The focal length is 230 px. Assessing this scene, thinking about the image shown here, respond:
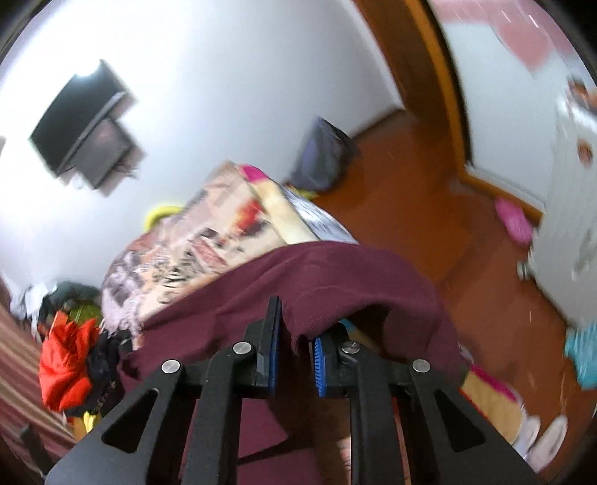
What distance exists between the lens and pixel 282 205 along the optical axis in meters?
0.678

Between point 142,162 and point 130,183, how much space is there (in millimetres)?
168

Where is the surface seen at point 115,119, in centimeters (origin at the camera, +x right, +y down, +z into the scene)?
(-109.1, -79.6, 93.9)

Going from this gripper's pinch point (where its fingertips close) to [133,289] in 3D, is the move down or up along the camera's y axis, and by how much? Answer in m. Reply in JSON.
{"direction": "down", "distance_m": 0.110}

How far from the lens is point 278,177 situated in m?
1.653

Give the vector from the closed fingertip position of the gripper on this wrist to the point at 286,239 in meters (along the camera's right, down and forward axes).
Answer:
(-0.012, -0.054, 0.397)

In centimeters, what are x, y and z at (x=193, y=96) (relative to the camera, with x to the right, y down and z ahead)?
(-60.2, -93.5, 110.4)

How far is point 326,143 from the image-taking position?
1300 millimetres

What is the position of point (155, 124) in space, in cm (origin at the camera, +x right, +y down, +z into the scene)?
(-83.9, -76.6, 109.2)

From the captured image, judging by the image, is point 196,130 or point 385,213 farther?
point 196,130

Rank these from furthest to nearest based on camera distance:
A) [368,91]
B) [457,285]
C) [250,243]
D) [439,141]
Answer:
[368,91], [439,141], [457,285], [250,243]

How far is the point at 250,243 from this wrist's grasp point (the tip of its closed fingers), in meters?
0.420

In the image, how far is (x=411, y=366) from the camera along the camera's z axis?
0.064 m

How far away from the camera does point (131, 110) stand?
38.07 inches

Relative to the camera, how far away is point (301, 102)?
1.402 meters

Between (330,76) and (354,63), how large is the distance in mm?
277

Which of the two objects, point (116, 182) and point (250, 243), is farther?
point (116, 182)

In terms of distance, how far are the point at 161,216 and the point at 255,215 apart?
1101 mm

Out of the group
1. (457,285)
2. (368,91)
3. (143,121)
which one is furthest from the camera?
(368,91)

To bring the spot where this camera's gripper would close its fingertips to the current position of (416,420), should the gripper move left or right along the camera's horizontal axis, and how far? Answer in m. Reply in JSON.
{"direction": "right", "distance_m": 0.036}

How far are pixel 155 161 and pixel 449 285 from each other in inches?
66.56

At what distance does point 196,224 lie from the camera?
28.13 inches

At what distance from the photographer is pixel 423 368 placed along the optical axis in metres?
0.061

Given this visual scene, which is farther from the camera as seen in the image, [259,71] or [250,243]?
[259,71]

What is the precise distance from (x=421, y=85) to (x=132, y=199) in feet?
7.327

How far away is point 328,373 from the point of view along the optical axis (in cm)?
6.8

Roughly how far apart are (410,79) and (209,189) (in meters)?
1.701
